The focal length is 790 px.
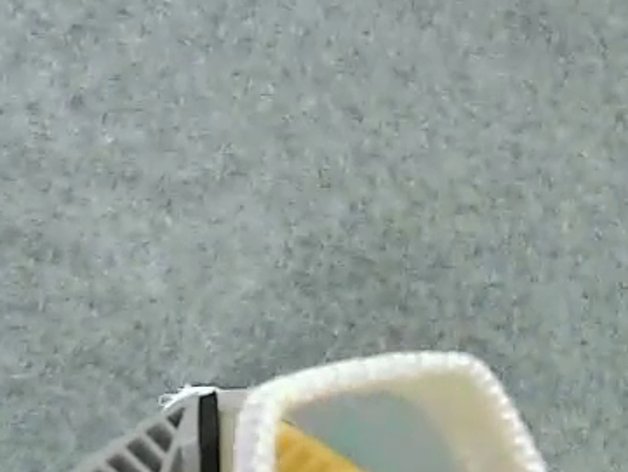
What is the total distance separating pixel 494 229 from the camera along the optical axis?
0.323 m

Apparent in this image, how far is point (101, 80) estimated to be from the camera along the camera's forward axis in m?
0.267

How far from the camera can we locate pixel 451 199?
31.7 cm

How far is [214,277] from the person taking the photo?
0.890 ft

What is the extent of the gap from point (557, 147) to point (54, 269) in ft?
0.696

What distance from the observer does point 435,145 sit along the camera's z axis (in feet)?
1.045

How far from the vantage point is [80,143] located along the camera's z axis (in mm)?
260

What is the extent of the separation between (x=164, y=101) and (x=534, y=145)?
0.156m

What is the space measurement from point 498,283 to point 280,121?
4.25 inches

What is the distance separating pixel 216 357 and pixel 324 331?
42 mm

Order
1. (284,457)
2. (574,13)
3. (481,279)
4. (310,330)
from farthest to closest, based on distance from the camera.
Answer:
(574,13), (481,279), (310,330), (284,457)

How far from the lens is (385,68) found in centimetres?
31.5

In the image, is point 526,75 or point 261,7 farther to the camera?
point 526,75

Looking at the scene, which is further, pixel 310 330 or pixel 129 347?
pixel 310 330

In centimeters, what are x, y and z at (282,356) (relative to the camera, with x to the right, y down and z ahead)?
(-1.1, 4.2, 27.6)

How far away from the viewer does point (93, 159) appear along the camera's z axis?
0.261 meters

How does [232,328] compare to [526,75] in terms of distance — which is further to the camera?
[526,75]

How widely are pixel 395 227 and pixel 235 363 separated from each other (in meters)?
0.082

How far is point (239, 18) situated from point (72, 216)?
0.317ft

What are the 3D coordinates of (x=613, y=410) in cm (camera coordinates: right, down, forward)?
(12.2, 7.1, 33.1)

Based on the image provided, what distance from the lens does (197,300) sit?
26.7cm

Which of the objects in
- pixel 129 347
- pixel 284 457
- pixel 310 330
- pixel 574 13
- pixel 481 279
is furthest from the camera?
pixel 574 13

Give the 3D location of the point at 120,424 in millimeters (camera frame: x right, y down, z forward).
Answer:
(-62, 61, 249)
